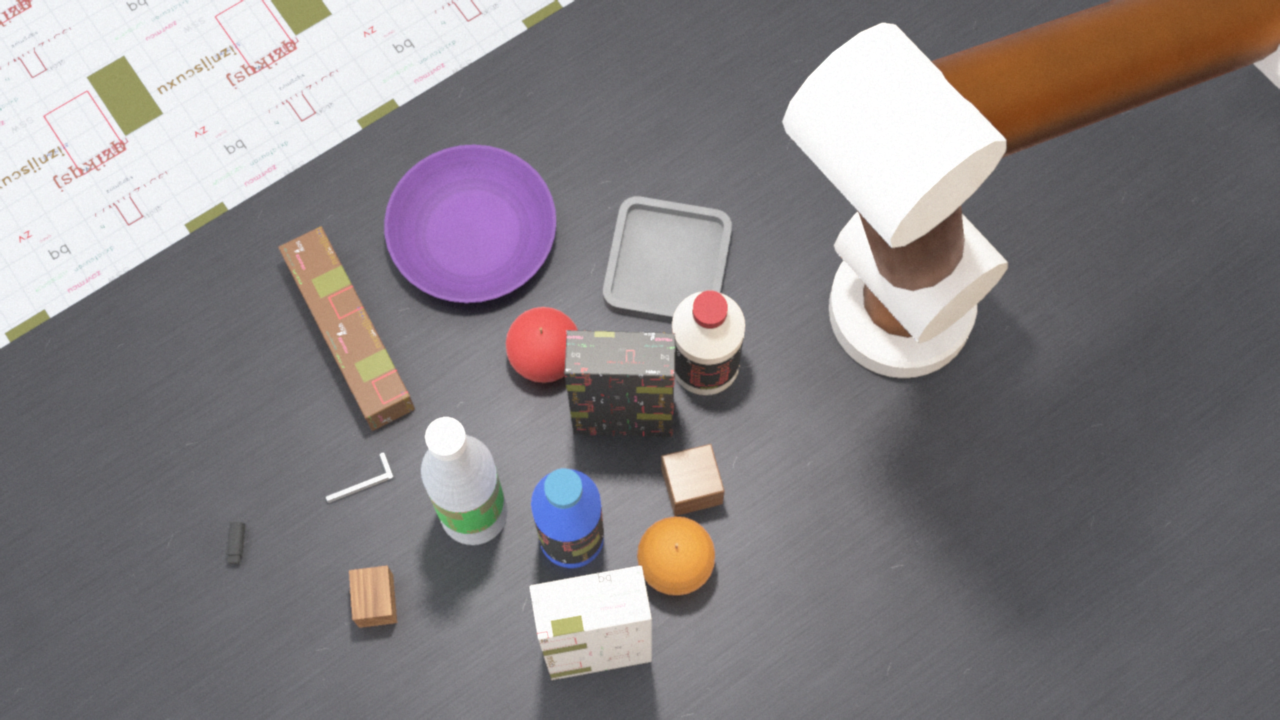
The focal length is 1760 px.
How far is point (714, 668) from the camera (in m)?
1.52
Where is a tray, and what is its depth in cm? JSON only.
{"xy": [664, 256], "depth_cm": 164.2}
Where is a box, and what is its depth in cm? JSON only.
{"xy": [593, 622], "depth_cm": 133.7}
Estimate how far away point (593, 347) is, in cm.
143.5
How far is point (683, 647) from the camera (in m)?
1.52
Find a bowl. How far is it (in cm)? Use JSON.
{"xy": [470, 223], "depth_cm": 165.3}
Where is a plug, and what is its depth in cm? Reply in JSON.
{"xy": [235, 542], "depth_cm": 154.3}
